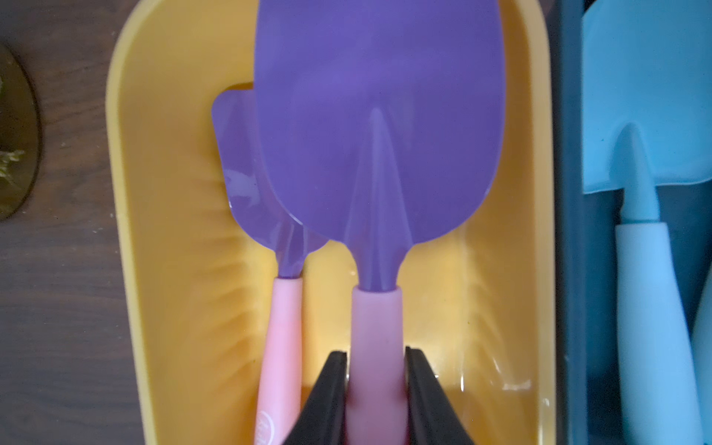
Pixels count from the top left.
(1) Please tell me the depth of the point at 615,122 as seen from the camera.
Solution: About 12.5 centimeters.
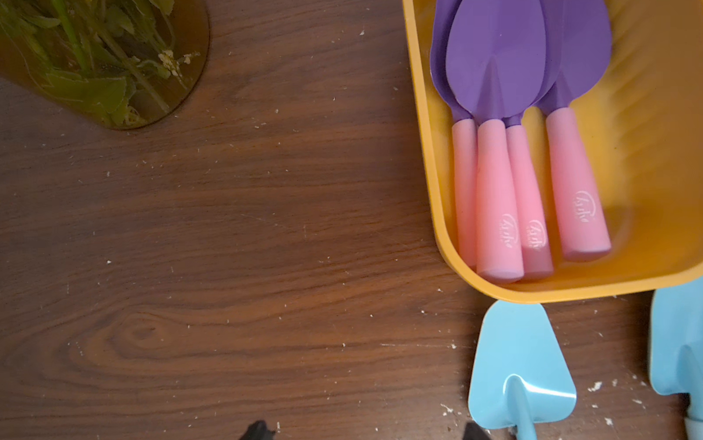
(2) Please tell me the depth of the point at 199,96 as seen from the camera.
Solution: About 26.8 centimeters.
